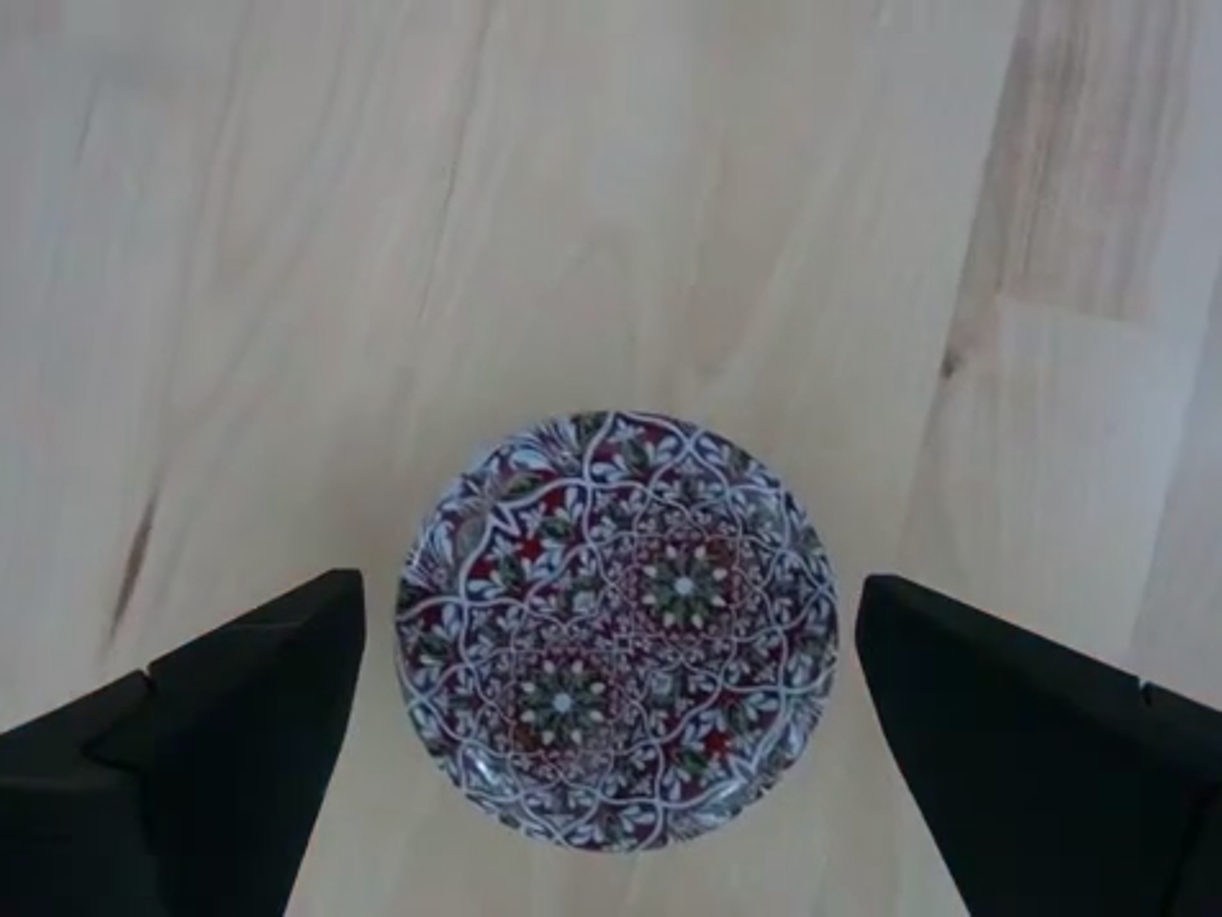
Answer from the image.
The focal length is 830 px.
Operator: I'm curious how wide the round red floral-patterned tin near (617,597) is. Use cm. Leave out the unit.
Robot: 5.8
